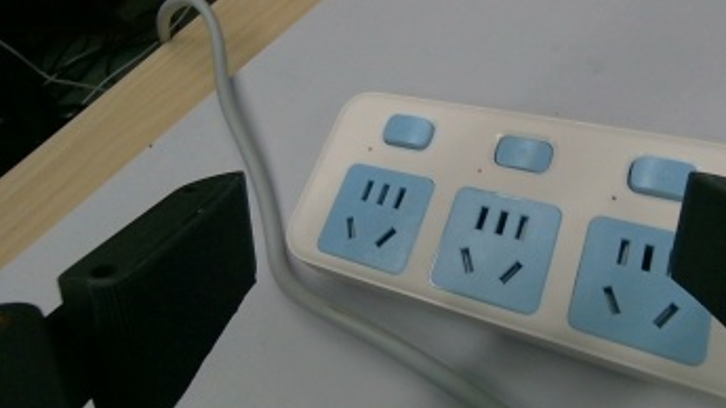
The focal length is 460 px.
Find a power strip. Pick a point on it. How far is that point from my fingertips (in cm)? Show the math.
Where the fingertips would meet: at (468, 215), depth ≈ 11.4 cm
Power strip: at (495, 211), depth ≈ 14.3 cm
Ahead = object depth - fingertip depth = 14.3 - 11.4 = 2.9 cm
Right of the fingertips ≈ 1.1 cm
Down from the fingertips ≈ 0.1 cm
Straight-line distance = sqrt(ahead^2 + right^2 + down^2) = sqrt(2.9^2 + 1.1^2 + 0.1^2) = 3.1 cm
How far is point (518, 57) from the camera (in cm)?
20.2
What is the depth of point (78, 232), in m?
0.224
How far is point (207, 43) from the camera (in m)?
0.292
